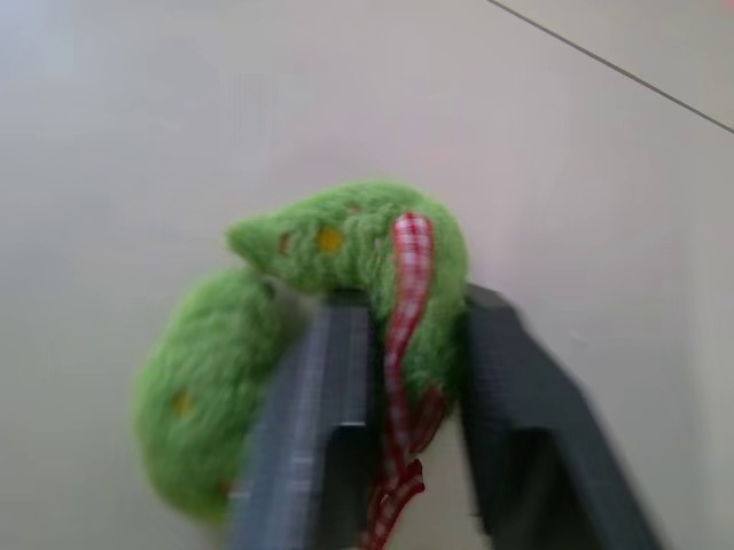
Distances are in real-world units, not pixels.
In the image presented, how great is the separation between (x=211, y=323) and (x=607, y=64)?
0.202 metres

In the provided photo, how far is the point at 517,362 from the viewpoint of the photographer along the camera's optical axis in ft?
0.218

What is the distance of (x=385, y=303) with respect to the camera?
78mm

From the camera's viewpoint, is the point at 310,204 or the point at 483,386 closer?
the point at 483,386

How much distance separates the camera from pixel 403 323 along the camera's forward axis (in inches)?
2.96

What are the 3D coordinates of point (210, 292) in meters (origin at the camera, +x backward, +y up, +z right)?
(-0.086, -0.003, -0.029)

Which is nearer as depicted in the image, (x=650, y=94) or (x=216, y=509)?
(x=216, y=509)

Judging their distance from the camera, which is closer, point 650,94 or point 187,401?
point 187,401

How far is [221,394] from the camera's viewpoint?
0.075 metres

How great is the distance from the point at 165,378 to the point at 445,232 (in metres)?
0.056

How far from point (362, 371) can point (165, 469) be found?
38 millimetres

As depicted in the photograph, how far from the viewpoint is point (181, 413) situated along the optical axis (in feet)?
0.243

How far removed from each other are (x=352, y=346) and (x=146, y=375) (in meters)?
0.038

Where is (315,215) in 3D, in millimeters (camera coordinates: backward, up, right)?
(-87, 11, -9)

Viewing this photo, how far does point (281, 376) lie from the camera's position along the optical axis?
67mm

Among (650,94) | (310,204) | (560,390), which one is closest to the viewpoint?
(560,390)

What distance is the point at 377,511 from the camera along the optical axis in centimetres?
7.8

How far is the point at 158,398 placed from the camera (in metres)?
0.075

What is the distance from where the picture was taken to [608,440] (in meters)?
0.062

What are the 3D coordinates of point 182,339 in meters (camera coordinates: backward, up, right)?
(-0.079, -0.011, -0.031)

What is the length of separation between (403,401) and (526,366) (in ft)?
0.069

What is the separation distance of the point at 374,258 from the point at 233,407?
0.035 meters

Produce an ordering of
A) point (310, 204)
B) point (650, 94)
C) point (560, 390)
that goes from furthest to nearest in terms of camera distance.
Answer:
1. point (650, 94)
2. point (310, 204)
3. point (560, 390)
